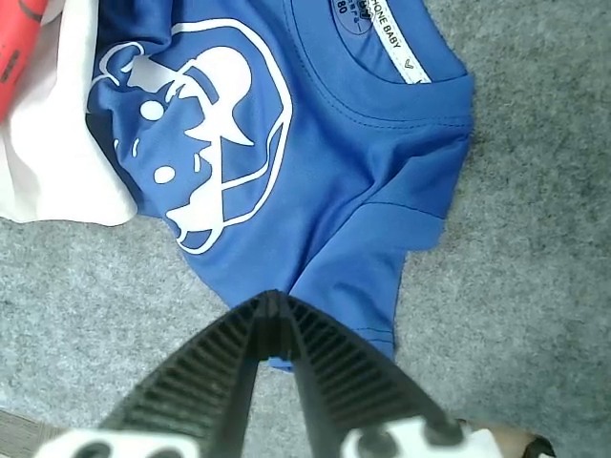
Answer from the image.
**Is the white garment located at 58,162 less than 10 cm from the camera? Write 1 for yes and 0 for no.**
0

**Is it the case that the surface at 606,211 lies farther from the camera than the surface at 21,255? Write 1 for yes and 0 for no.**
0

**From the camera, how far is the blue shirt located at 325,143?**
roughly 21.9 cm

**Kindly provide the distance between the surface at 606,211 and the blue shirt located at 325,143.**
roughly 15.0 cm

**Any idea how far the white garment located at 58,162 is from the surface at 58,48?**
roughly 5.7 cm

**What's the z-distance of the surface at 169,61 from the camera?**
roughly 23.8 cm

